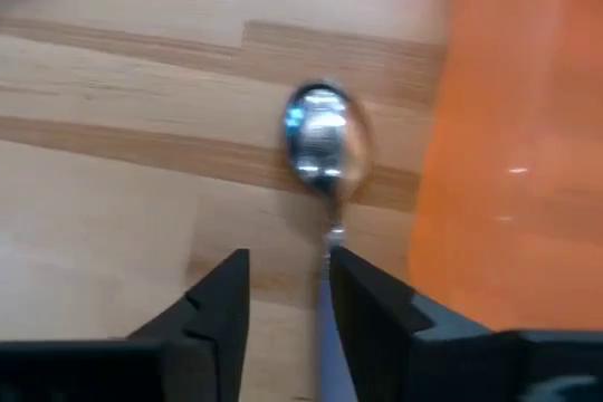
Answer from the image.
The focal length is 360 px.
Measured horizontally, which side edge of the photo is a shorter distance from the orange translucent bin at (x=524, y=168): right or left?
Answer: Right.
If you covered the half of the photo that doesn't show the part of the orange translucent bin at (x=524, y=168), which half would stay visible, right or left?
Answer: Right.
